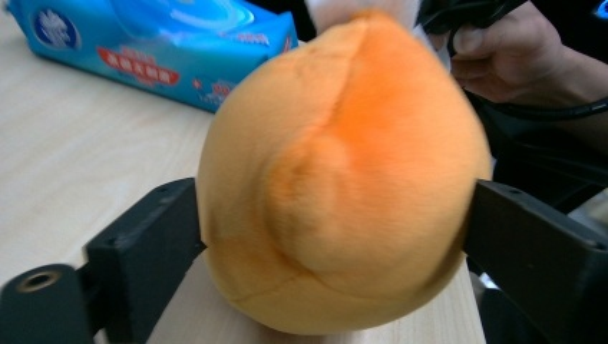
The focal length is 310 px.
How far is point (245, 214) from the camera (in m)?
0.083
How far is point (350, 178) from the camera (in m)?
0.079
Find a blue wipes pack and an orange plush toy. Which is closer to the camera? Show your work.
Blue wipes pack: at (179, 48), depth ≈ 21.8 cm
Orange plush toy: at (344, 159), depth ≈ 7.5 cm
Depths: 7.5 < 21.8
Closer to the camera: orange plush toy
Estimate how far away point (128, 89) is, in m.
0.247
